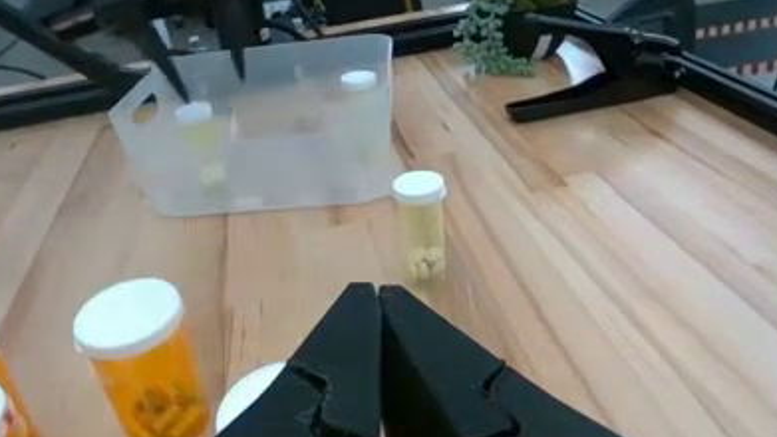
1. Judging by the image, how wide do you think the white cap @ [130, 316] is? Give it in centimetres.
4.5 centimetres.
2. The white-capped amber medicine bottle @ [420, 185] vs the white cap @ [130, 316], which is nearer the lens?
The white cap.
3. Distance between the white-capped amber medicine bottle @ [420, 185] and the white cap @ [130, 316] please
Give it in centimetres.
16.0 centimetres.
